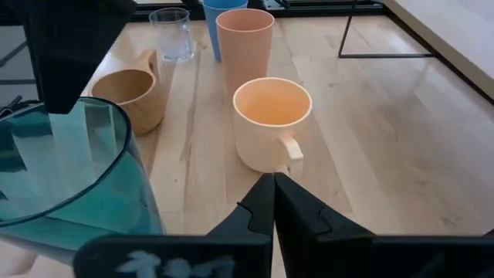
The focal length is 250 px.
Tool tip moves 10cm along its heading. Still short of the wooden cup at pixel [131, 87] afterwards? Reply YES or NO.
YES
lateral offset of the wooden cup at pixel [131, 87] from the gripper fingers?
18.6cm left
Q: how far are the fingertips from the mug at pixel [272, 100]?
approx. 21.3cm
